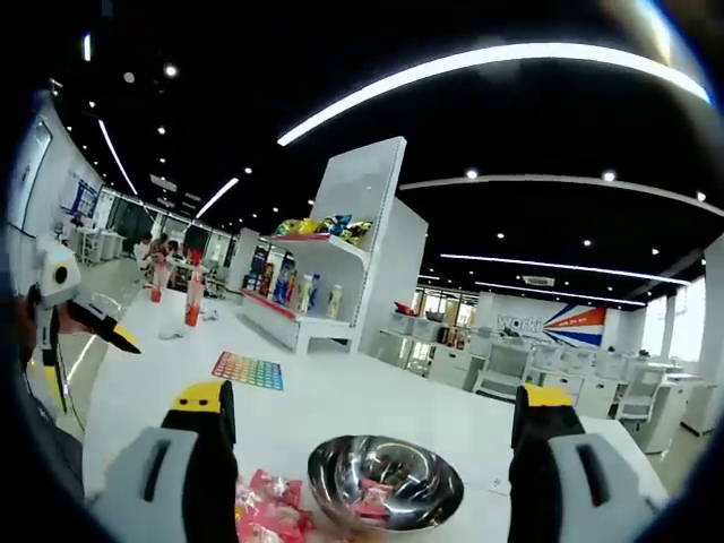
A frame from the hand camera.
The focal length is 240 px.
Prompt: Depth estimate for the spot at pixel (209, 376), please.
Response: 47.3cm.

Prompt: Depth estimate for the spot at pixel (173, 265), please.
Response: 416.4cm.

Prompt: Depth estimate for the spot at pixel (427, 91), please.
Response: 173.4cm.

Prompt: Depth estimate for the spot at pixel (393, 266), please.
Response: 330.4cm.

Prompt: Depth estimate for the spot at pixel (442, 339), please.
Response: 250.5cm.

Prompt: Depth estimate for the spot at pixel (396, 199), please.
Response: 332.1cm.

